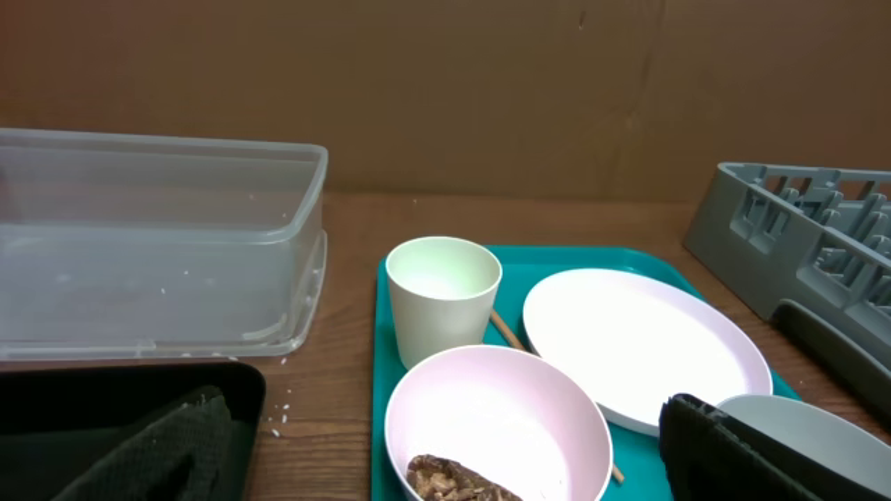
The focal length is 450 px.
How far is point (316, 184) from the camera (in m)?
0.350
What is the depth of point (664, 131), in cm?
61.2
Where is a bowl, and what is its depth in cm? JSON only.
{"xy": [487, 409], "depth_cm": 28.9}
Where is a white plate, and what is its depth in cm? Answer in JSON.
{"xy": [645, 345], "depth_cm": 37.3}
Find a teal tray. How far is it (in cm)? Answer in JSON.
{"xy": [531, 263], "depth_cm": 47.5}
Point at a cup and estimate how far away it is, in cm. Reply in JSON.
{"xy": [443, 270], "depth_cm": 33.4}
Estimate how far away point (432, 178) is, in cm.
61.3
